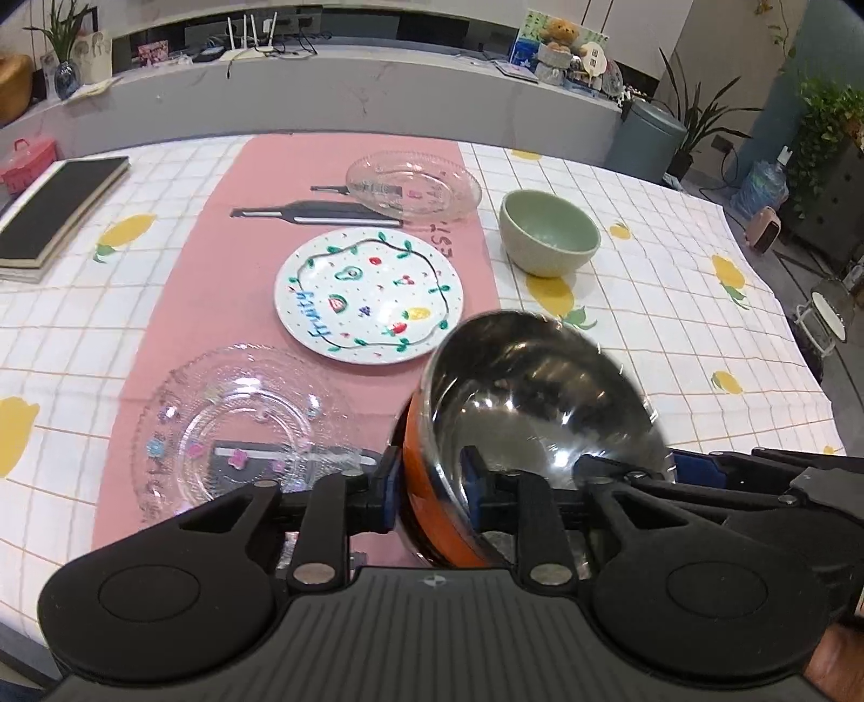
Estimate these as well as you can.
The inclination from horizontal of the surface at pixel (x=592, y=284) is 0 deg.
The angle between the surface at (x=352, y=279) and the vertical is 88 deg.
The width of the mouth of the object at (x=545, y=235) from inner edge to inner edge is 0.092 metres.
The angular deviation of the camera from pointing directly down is 38 deg.
